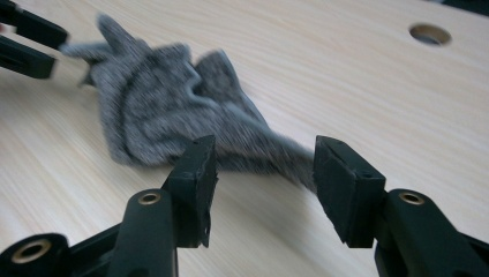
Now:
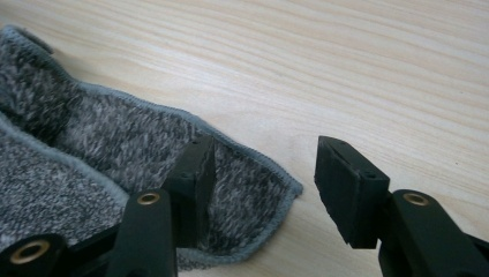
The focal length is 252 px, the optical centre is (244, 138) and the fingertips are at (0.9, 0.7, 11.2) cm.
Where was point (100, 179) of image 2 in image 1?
[235, 189]
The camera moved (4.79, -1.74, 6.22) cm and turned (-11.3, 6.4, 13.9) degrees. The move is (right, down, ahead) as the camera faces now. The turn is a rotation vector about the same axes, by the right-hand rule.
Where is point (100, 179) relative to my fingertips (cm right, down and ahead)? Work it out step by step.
In image 1: (235, 189)
Lens distortion: small
Without the rotation = (235, 189) rotated by (11.3, -6.4, -13.9) degrees = (214, 143)
Shift in x = 214 − 100 = 114 px
Pixels from centre = 214 − 244 = -30 px
Depth = (focal length × move right − pixels from centre × move ahead) / shift = (252 × 4.79 − (-30) × 6.22) / 114 = (1207.08 − (-186.6)) / 114 = 1393.68 / 114 = 12.2 cm
Right of the camera = (x − centre x) × depth / focal length = (100 − 244) × 12.2 / 252 = -7.0 cm
Down from the camera = (y − centre y) × depth / focal length = (179 − 138) × 12.2 / 252 = 2.0 cm
Offset = (right, down, depth) − fingertips = (-7.0, 2.0, 12.2) − (0.9, 0.7, 11.2) = (-7.9, 1.3, 1.0) cm
If I closed now, would that point be between the fingertips? no
